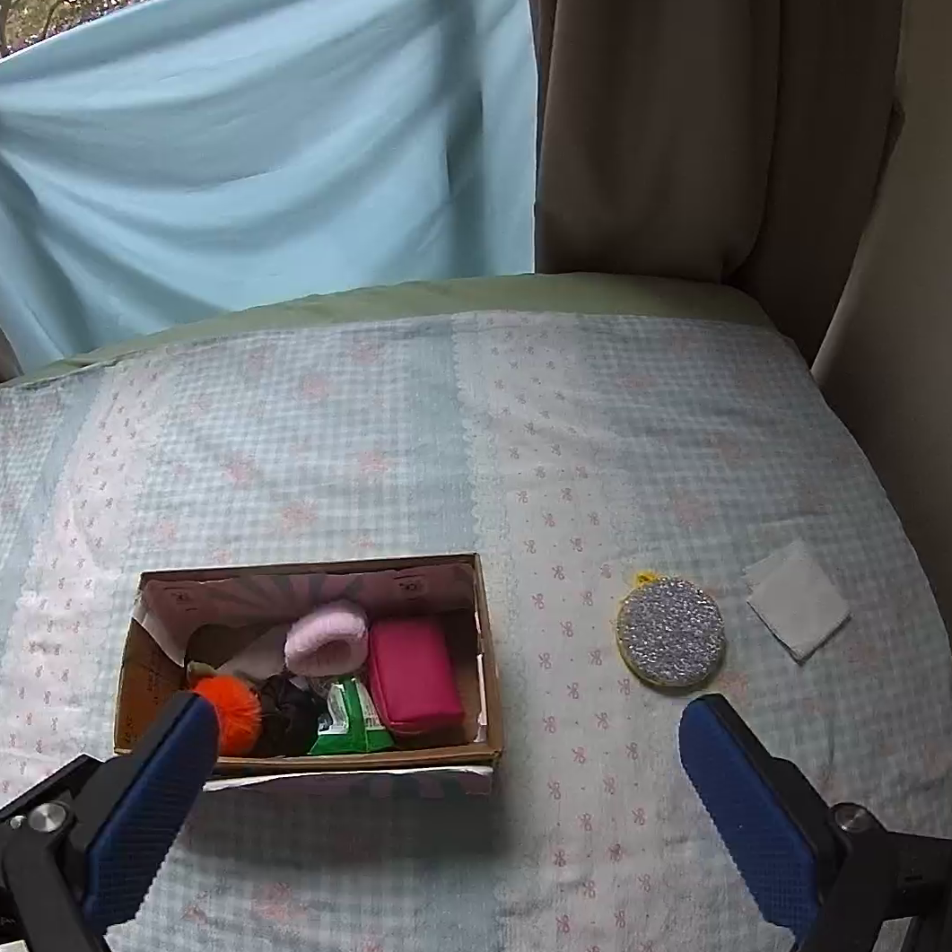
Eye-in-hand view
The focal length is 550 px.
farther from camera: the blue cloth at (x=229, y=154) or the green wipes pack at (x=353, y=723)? The blue cloth.
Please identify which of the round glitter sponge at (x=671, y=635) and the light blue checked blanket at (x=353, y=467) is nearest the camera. The round glitter sponge.
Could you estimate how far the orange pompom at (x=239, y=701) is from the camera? 0.436 m.
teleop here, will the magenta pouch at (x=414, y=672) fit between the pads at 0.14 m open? Yes.
